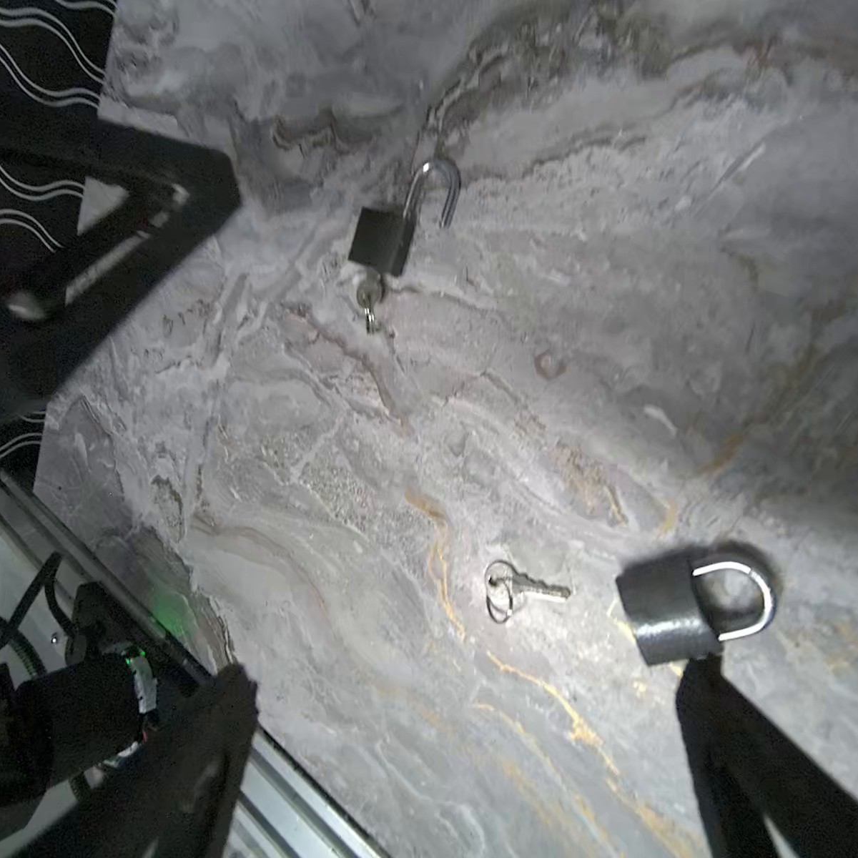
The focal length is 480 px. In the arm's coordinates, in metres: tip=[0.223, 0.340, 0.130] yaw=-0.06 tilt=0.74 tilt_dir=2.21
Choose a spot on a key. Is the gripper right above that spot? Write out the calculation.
Key: pixel (513, 585)
Where the gripper would land: (608, 566)
Gap right in the image ~ -0.042 m
Gap up in the image ~ -0.012 m
Image right, in the arm's axes = (cos(yaw), sin(yaw)) = (cos(-0.06), sin(-0.06)) = (0.998, -0.060)
Image up, in the arm's axes = (-sin(yaw), cos(yaw)) = (0.060, 0.998)
Move = gap right * image right + gap up * image up = -0.042 * (0.998, -0.060) + (-0.012) * (0.060, 0.998) = (-0.043, -0.009) m
Goal = tip + move = (0.223, 0.340) + (-0.043, -0.009) = (0.180, 0.331) m
Length of the move = sqrt((-0.043)**2 + (-0.009)**2) = 0.044 m
Lined up (within 0.02 m)? 0.044 >= 0.02, so no
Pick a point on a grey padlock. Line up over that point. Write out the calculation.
Grey padlock: pixel (384, 234)
Where the gripper would land: (608, 566)
Gap right in the image ~ -0.107 m
Gap up in the image ~ 0.151 m
Image right, in the arm's axes = (cos(yaw), sin(yaw)) = (cos(-0.06), sin(-0.06)) = (0.998, -0.060)
Image up, in the arm's axes = (-sin(yaw), cos(yaw)) = (0.060, 0.998)
Move = gap right * image right + gap up * image up = -0.107 * (0.998, -0.060) + 0.151 * (0.060, 0.998) = (-0.098, 0.157) m
Goal = tip + move = (0.223, 0.340) + (-0.098, 0.157) = (0.125, 0.497) m
Length of the move = sqrt((-0.098)**2 + 0.157**2) = 0.185 m
Lined up before the move (within 0.02 m)? 0.185 >= 0.02, so no
